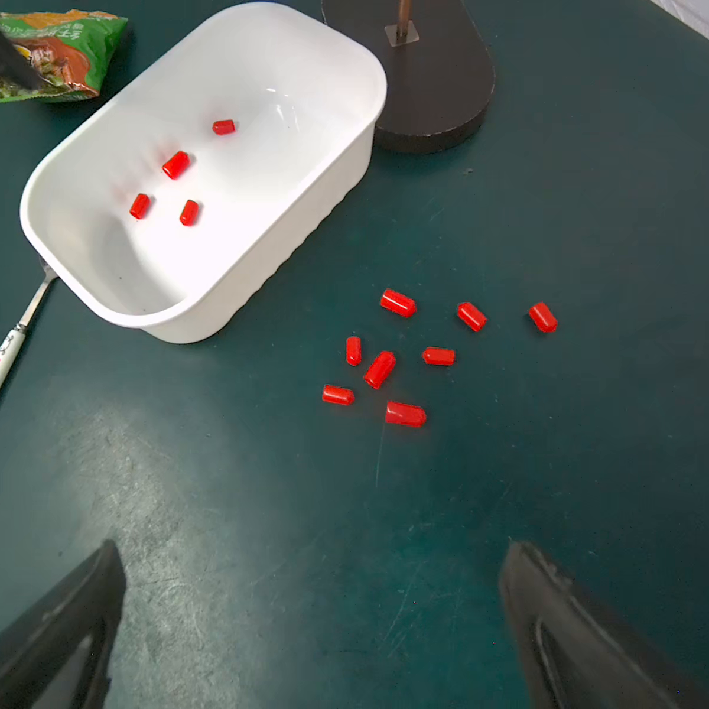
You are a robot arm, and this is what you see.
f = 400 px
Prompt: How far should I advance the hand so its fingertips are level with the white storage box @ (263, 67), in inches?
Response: 13.1in

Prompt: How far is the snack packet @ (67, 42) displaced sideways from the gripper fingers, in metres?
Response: 0.211m left

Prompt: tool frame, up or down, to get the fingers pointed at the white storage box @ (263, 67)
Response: up

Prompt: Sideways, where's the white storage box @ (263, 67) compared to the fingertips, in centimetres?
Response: 3.8cm left

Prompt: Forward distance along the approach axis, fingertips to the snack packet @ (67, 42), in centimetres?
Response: 35.5cm

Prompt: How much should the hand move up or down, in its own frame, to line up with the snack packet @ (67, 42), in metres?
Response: 0.155m up

